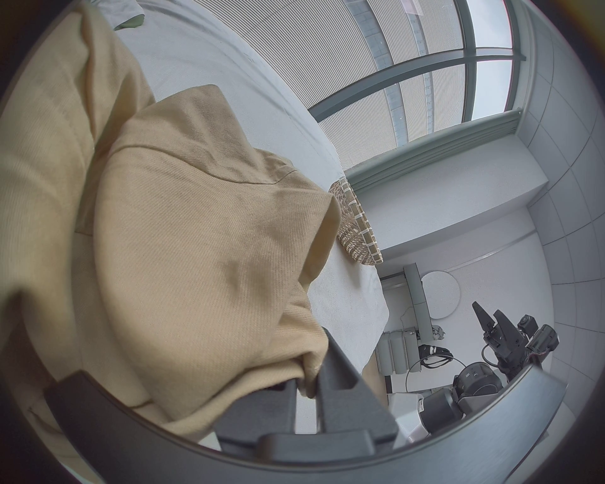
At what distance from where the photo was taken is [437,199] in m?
1.43

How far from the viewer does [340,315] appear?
0.978 ft

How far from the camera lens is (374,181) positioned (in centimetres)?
169.2

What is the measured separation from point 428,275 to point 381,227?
105.9 centimetres

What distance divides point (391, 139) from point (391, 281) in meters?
1.75

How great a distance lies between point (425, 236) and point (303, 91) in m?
1.80

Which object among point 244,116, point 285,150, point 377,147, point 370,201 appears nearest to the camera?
point 244,116

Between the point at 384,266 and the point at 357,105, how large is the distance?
194.8 cm

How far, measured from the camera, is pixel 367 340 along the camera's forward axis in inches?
16.09

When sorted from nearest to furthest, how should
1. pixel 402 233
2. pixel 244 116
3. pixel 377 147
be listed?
pixel 244 116 → pixel 377 147 → pixel 402 233

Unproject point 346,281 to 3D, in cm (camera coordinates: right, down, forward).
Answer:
(10.8, 9.4, 38.0)

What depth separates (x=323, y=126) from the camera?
3.894ft

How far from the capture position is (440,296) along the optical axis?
1.73m

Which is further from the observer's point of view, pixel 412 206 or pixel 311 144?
pixel 412 206

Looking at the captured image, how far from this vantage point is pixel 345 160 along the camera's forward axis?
1.56 meters

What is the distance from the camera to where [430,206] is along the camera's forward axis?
1463 millimetres

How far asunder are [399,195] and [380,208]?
275 millimetres

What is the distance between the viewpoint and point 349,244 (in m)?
0.39

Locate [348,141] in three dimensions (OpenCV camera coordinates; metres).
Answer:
(0.437, -0.940, 1.347)

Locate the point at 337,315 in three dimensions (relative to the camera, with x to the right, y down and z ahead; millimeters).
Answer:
(66, 138, 286)

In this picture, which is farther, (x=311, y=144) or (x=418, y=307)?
(x=418, y=307)

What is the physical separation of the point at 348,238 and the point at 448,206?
179.9 cm

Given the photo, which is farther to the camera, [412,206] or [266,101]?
[412,206]
